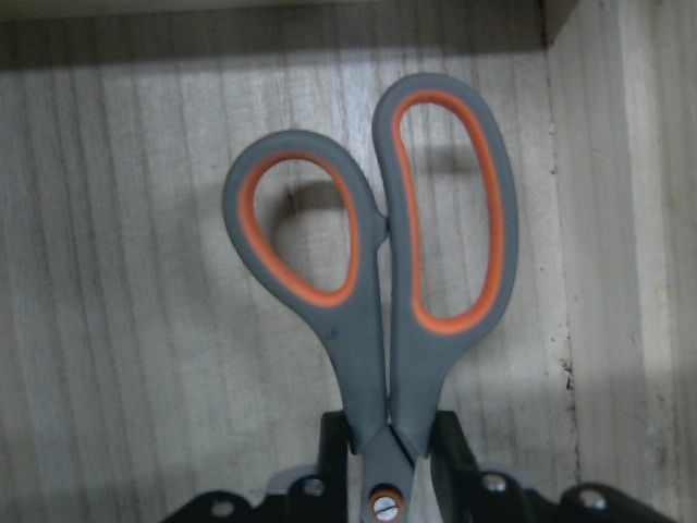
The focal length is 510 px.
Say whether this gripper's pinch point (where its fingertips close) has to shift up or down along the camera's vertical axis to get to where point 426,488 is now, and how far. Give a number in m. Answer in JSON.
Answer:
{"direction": "down", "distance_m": 0.022}

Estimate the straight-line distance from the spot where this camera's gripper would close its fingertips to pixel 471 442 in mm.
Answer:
36

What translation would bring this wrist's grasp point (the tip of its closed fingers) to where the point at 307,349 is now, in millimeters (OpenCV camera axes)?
(-26, -28, 9)

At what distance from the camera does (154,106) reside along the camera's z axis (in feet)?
0.522

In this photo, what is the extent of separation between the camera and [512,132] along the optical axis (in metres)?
0.172

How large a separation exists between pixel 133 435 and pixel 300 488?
0.260ft

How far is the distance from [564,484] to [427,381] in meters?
0.084

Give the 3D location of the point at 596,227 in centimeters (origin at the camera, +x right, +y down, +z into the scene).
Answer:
(7.6, -1.1, 15.7)

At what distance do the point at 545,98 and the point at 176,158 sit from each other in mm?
124

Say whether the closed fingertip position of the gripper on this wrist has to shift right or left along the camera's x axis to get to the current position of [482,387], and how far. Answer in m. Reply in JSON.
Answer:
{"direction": "right", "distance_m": 0.034}

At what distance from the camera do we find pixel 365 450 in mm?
144

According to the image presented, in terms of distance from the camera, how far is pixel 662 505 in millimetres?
146

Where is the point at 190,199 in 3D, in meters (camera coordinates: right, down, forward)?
(-0.052, -0.020, 0.163)

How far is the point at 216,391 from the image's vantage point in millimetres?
167

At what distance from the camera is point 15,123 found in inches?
6.11

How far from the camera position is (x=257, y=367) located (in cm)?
16.8

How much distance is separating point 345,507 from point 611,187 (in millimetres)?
114

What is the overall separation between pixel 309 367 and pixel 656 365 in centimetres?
10.4

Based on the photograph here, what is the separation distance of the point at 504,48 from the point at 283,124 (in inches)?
3.07

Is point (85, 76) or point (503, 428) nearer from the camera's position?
point (85, 76)

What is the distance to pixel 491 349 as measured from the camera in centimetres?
17.6

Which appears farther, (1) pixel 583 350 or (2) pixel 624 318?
(1) pixel 583 350

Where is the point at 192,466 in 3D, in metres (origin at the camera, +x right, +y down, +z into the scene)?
(-0.052, 0.068, 0.167)

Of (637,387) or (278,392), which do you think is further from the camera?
(278,392)

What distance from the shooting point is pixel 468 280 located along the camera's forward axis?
0.571 feet
